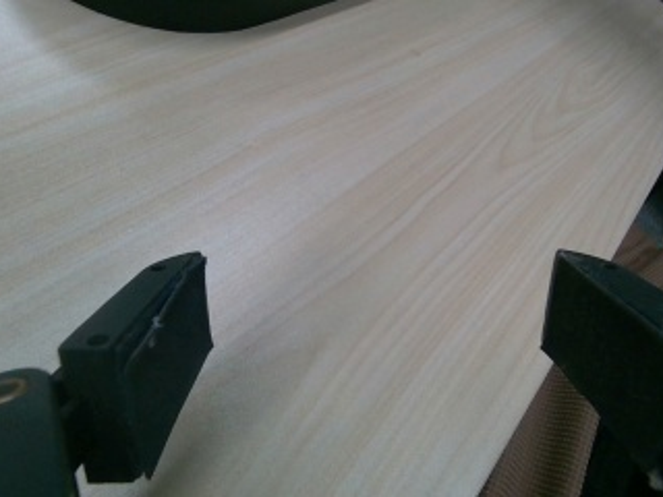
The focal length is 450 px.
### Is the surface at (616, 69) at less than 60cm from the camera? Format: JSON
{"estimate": true}

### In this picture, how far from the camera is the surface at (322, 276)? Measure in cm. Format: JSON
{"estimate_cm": 16.4}

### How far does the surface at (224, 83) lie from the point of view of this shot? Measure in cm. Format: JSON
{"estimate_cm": 19.3}

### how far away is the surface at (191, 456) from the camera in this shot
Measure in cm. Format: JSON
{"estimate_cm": 12.4}

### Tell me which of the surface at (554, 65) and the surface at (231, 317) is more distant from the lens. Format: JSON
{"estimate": "surface at (554, 65)"}

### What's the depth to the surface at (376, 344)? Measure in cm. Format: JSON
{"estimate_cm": 15.9}

